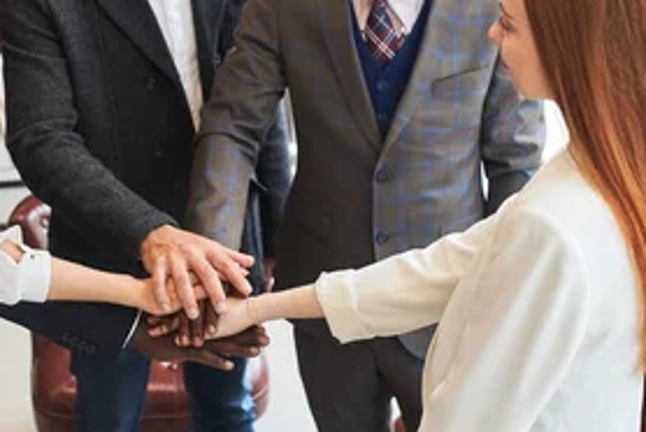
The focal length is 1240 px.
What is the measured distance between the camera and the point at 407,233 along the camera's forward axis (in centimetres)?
220

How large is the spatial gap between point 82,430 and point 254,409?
1.63 feet

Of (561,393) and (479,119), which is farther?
(479,119)

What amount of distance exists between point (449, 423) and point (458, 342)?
10 cm

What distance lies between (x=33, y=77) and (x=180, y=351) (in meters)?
0.56

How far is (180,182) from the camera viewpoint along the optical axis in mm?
2415

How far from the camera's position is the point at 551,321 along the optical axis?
149 cm

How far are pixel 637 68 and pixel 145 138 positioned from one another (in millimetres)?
1124

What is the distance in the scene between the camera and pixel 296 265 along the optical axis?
2.35 meters

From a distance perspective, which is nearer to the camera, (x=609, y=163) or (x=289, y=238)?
(x=609, y=163)

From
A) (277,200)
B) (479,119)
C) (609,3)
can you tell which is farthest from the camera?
(277,200)

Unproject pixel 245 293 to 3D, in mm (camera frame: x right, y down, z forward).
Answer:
(-137, 136, 2189)

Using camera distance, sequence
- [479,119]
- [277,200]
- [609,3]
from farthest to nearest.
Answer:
[277,200]
[479,119]
[609,3]

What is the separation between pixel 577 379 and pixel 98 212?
0.95 metres

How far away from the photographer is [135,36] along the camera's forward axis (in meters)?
2.24

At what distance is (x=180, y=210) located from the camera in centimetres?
244

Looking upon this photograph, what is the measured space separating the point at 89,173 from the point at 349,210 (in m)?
0.47

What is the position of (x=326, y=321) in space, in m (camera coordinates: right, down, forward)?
(0.01, 0.18, 2.15)

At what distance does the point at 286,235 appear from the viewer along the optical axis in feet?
7.73

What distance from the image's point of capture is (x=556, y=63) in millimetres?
1496

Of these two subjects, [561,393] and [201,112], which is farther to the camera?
[201,112]

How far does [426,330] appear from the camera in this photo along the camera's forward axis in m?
2.26

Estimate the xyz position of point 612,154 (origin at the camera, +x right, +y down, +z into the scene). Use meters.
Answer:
(0.34, -0.07, 1.49)
